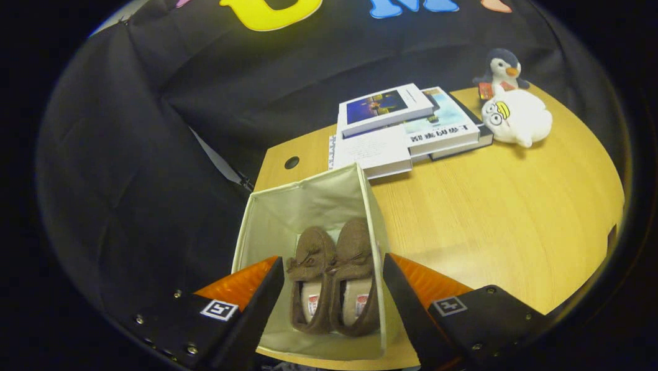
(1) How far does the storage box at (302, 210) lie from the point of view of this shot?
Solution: The storage box at (302, 210) is at a depth of 0.354m.
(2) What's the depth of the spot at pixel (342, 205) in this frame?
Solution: The range from the camera to the spot at pixel (342, 205) is 0.339m.
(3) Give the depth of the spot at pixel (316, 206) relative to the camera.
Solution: The spot at pixel (316, 206) appears at a camera distance of 0.345m.
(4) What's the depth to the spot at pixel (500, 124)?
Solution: The spot at pixel (500, 124) has a depth from the camera of 0.314m.
